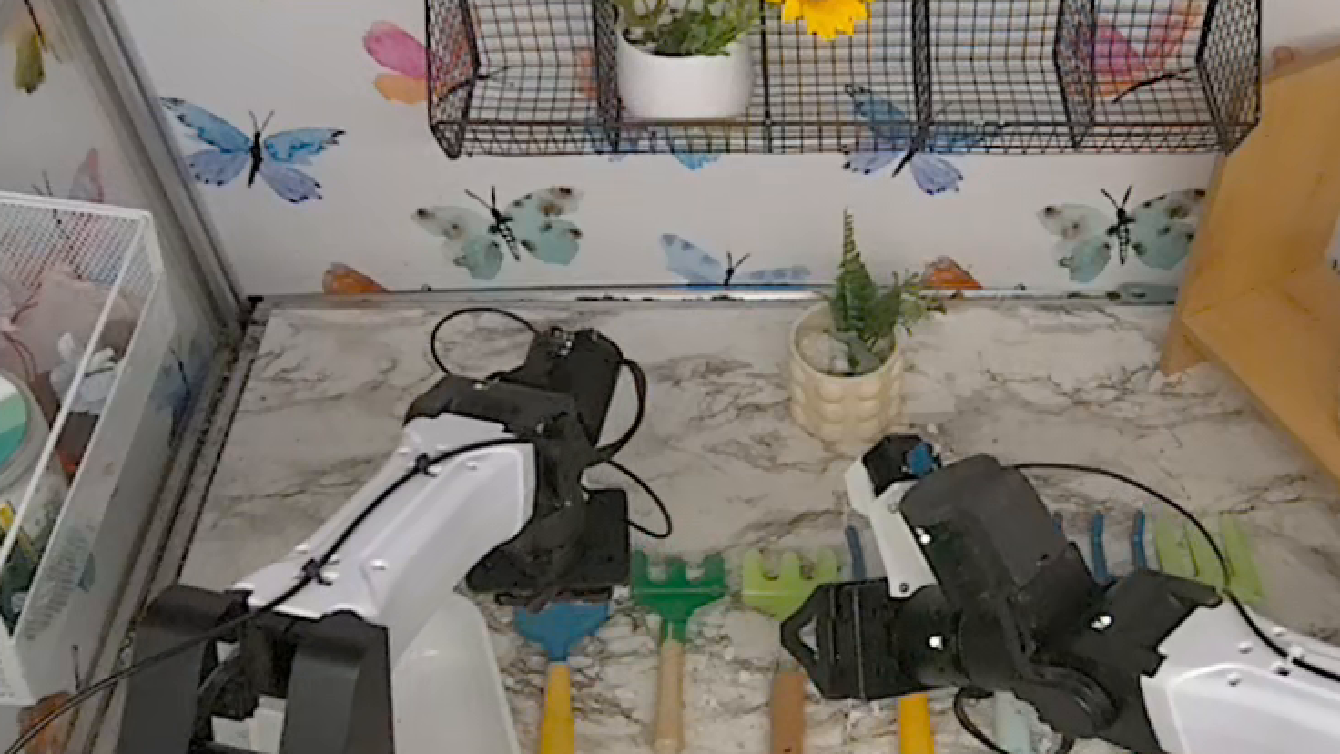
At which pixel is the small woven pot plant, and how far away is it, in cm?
(845, 357), 112.7 cm
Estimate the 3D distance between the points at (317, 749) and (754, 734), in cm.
49.4
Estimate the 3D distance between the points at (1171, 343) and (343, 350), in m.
0.713
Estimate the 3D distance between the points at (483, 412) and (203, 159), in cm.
60.2
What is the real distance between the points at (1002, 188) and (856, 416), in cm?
25.8
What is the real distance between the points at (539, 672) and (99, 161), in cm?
53.6
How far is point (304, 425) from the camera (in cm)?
115.3
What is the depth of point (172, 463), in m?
1.190
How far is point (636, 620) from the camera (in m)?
1.032
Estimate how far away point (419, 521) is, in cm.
60.3
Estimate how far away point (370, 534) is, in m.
0.586
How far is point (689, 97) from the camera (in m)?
0.942
